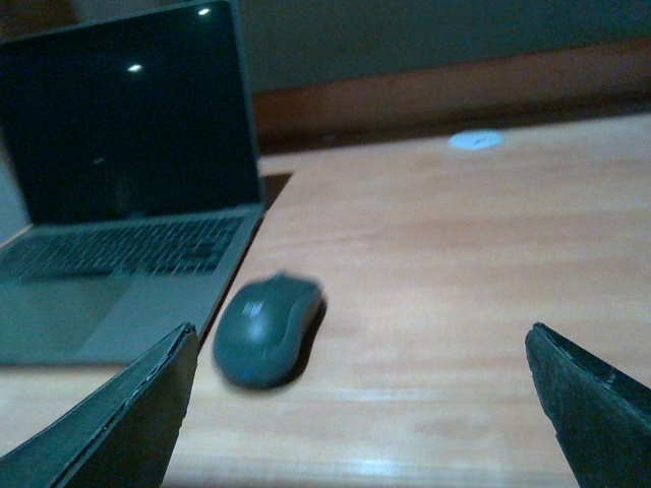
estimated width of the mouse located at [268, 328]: 5.5 cm.
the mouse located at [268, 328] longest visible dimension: 8.1 cm.
